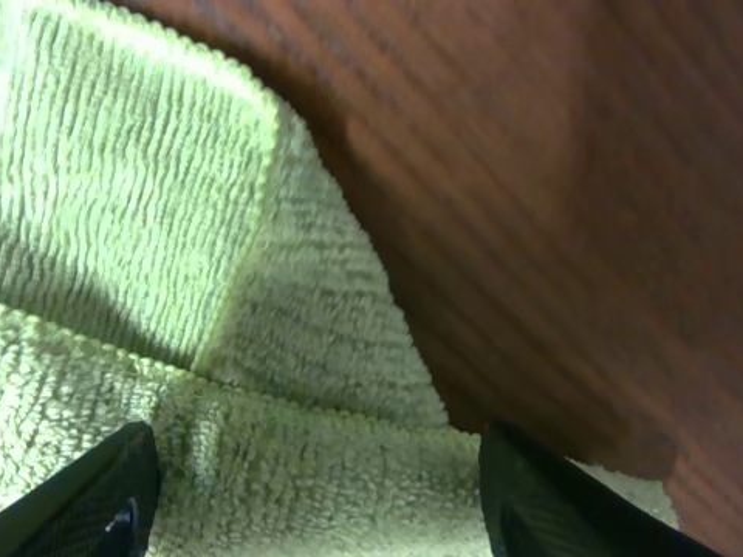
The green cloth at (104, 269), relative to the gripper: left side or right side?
The answer is left.
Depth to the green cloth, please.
Looks like 9.6 centimetres.
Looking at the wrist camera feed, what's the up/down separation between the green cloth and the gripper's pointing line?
Offset is 3.2 centimetres up.
